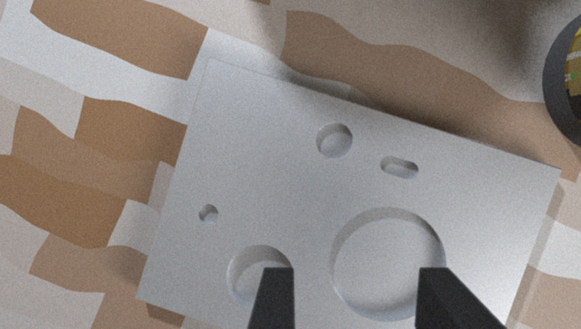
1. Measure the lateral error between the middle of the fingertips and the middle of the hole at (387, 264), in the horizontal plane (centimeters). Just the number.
2.3
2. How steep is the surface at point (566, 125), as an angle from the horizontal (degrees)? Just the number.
90
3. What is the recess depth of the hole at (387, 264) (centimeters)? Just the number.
0.4
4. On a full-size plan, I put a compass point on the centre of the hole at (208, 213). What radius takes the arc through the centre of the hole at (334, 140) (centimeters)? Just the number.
6.2
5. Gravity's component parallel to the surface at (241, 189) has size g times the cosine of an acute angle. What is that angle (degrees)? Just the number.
90
